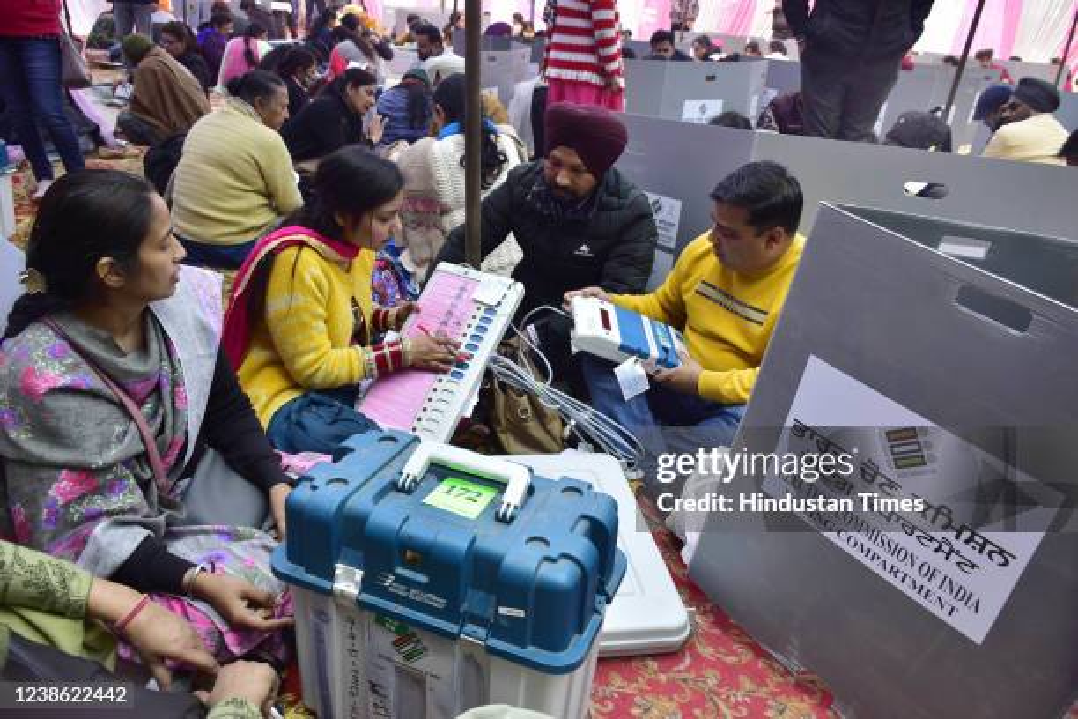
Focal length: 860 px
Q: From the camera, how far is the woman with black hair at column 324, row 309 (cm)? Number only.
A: 191.4
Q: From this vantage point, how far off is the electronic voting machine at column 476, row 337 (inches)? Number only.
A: 80.6
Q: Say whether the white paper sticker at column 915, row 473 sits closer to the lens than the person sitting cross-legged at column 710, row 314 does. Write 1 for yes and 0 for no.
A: 1
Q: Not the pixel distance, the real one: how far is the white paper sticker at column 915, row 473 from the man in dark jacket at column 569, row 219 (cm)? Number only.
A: 134.3
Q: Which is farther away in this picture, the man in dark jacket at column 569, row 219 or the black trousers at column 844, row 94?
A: black trousers
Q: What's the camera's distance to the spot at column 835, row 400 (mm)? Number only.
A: 1389
